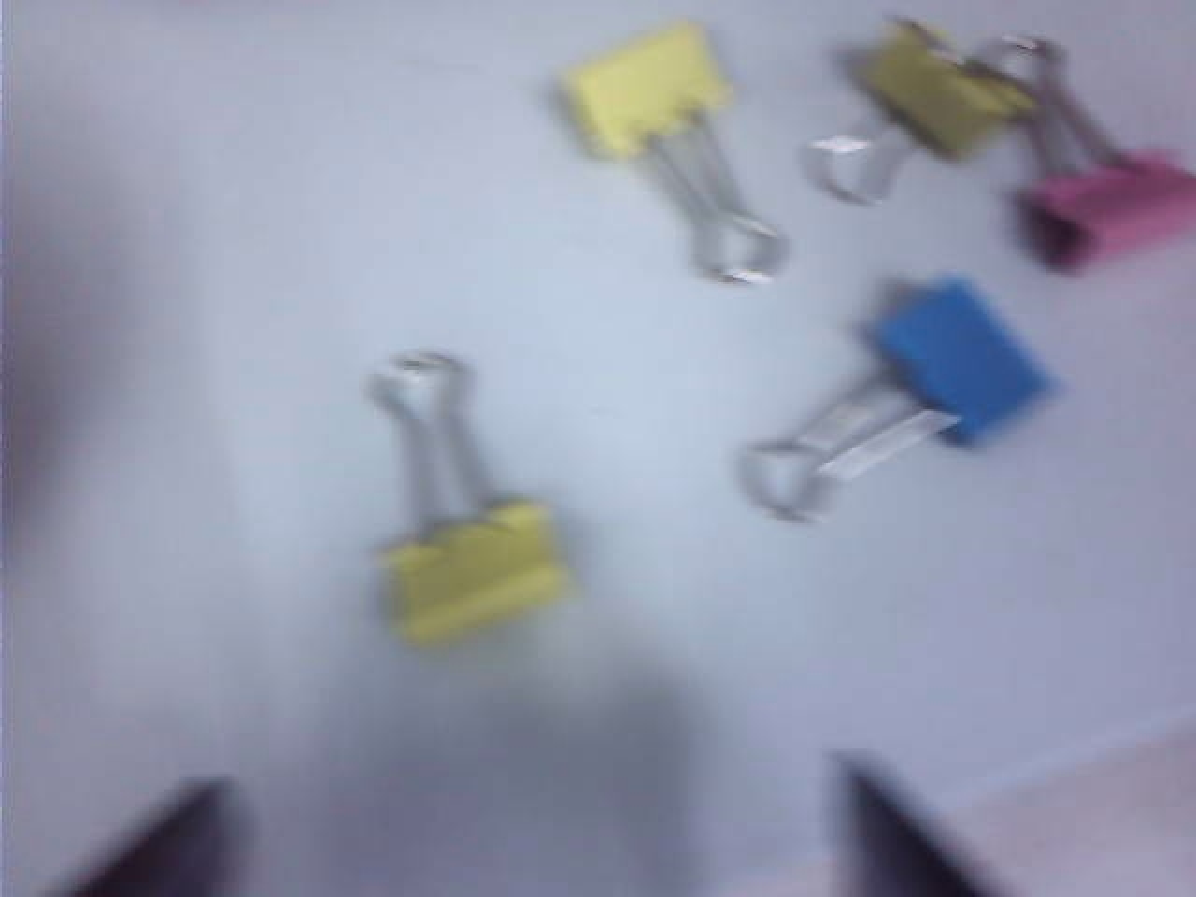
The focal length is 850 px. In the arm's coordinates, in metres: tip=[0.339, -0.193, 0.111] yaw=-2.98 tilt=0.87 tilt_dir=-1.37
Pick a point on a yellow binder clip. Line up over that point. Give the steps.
Yellow binder clip: pixel (471, 574)
Where the gripper would land: (557, 786)
Offset right in the image ≈ -0.013 m
Offset up in the image ≈ 0.030 m
Image right, in the arm's axes = (cos(yaw), sin(yaw)) = (cos(-2.98), sin(-2.98)) = (-0.987, -0.161)
Image up, in the arm's axes = (-sin(yaw), cos(yaw)) = (0.161, -0.987)
Move = offset right × image right + offset up × image up = -0.013 × (-0.987, -0.161) + 0.030 × (0.161, -0.987) = (0.018, -0.028) m
New position = tip + move = (0.339, -0.193) + (0.018, -0.028) = (0.357, -0.221) m
Length of the move = √(0.018² + (-0.028)²) = 0.033 m
Lined up to begin with (within 0.02 m)? 0.033 ≥ 0.02, so no
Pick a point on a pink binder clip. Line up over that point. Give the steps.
Pink binder clip: pixel (1114, 206)
Where the gripper would land: (557, 786)
Offset right in the image ≈ 0.089 m
Offset up in the image ≈ 0.091 m
Image right, in the arm's axes = (cos(yaw), sin(yaw)) = (cos(-2.98), sin(-2.98)) = (-0.987, -0.161)
Image up, in the arm's axes = (-sin(yaw), cos(yaw)) = (0.161, -0.987)
Move = offset right × image right + offset up × image up = 0.089 × (-0.987, -0.161) + 0.091 × (0.161, -0.987) = (-0.073, -0.104) m
New position = tip + move = (0.339, -0.193) + (-0.073, -0.104) = (0.266, -0.297) m
Length of the move = √((-0.073)² + (-0.104)²) = 0.127 m
Lined up to begin with (within 0.02 m)? 0.127 ≥ 0.02, so no
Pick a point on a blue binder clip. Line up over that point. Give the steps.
Blue binder clip: pixel (957, 359)
Where the gripper would land: (557, 786)
Offset right in the image ≈ 0.062 m
Offset up in the image ≈ 0.064 m
Image right, in the arm's axes = (cos(yaw), sin(yaw)) = (cos(-2.98), sin(-2.98)) = (-0.987, -0.161)
Image up, in the arm's axes = (-sin(yaw), cos(yaw)) = (0.161, -0.987)
Move = offset right × image right + offset up × image up = 0.062 × (-0.987, -0.161) + 0.064 × (0.161, -0.987) = (-0.051, -0.073) m
New position = tip + move = (0.339, -0.193) + (-0.051, -0.073) = (0.288, -0.266) m
Length of the move = √((-0.051)² + (-0.073)²) = 0.089 m
Lined up to begin with (within 0.02 m)? 0.089 ≥ 0.02, so no
